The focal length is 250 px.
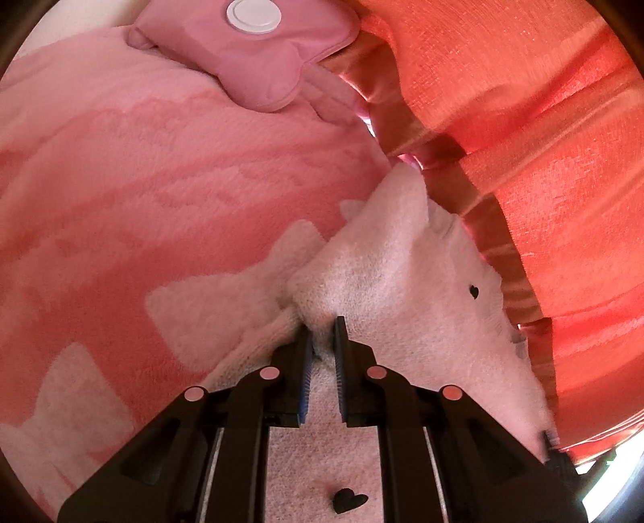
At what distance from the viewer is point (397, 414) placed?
0.194 ft

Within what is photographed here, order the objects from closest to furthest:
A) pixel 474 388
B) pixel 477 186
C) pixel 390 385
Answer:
pixel 390 385 < pixel 474 388 < pixel 477 186

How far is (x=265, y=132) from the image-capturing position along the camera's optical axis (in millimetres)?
177

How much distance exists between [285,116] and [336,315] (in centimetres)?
18.7

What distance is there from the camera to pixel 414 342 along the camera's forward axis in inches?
6.61

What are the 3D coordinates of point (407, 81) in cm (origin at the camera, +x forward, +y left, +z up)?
(19.4, -8.8, 19.1)

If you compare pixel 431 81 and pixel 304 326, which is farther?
pixel 431 81

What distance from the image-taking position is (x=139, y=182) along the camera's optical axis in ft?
0.335

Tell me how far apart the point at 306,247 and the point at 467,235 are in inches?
9.30

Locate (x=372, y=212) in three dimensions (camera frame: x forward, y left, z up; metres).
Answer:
(0.171, -0.035, 0.038)

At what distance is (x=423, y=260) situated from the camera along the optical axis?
21.5 cm

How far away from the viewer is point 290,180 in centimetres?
17.4

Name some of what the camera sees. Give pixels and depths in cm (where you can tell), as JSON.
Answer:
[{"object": "pink star-shaped cushion", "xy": [250, 52]}, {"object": "small fluffy pale-pink garment", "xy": [403, 282], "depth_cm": 18.0}, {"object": "orange-red curtain", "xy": [523, 141]}, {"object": "pink patterned blanket", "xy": [141, 180], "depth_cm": 10.3}]

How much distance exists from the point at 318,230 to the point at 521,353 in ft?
1.355

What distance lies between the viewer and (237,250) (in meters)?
0.128

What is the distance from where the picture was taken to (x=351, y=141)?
0.835 feet

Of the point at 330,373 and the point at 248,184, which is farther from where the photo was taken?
the point at 248,184

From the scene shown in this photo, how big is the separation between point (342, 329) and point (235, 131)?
0.158 meters
